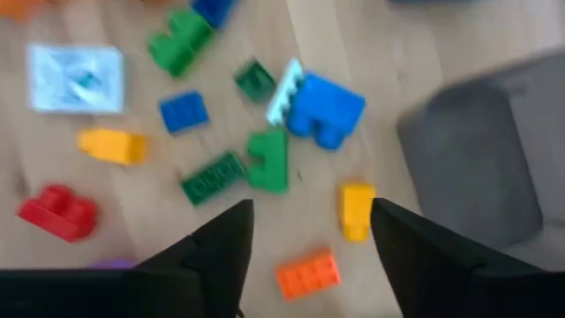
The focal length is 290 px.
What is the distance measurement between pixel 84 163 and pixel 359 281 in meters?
0.325

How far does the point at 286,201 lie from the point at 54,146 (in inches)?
10.28

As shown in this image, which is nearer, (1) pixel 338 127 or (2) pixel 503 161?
(1) pixel 338 127

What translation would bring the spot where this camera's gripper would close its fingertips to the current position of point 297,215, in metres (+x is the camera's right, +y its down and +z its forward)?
(0.004, 0.041, 0.196)

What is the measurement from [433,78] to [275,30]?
17.5 cm

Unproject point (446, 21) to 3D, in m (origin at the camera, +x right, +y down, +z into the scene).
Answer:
(0.173, -0.148, 0.300)

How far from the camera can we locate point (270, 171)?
0.275 meters

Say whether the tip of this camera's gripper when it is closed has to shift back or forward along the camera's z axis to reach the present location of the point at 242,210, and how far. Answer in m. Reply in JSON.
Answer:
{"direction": "back", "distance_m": 0.018}

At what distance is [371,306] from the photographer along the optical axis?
1.005ft

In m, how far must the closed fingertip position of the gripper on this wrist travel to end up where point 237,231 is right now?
0.037

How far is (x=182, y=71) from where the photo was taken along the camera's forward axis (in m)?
0.295

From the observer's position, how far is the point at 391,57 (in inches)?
11.88

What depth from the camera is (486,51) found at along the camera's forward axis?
30.0cm

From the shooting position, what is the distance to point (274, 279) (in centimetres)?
30.7

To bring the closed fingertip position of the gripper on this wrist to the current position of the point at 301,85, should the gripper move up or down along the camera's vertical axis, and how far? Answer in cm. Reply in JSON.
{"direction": "up", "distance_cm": 9.1}

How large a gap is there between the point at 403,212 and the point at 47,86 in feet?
1.160

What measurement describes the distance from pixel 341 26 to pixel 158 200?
27.1 cm

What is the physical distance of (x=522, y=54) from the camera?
29.9cm

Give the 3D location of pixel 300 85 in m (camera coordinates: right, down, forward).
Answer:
(0.016, -0.073, 0.275)

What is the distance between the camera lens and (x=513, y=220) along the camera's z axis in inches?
11.86

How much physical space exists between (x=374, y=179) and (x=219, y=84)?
0.195 m

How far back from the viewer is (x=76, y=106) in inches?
11.27

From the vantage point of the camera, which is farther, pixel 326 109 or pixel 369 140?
pixel 369 140

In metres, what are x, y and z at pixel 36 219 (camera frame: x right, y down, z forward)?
(-0.242, 0.058, 0.276)
